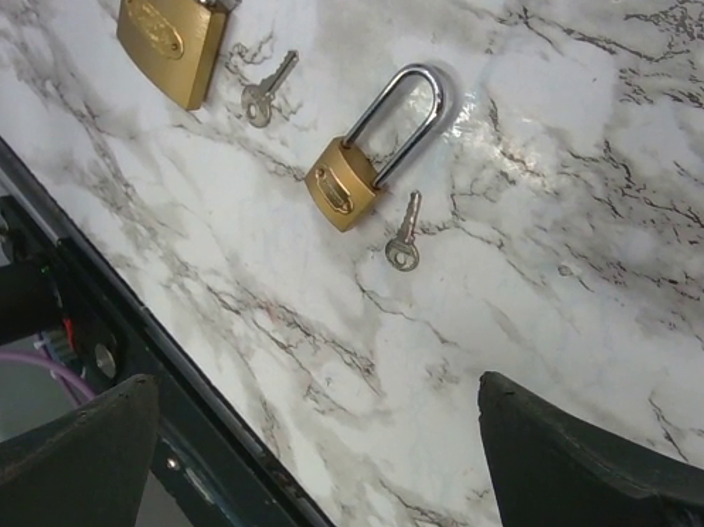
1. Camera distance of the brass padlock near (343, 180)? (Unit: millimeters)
222 mm
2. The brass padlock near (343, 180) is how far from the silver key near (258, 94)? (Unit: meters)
0.069 m
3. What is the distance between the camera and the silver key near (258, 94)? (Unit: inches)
10.0 in
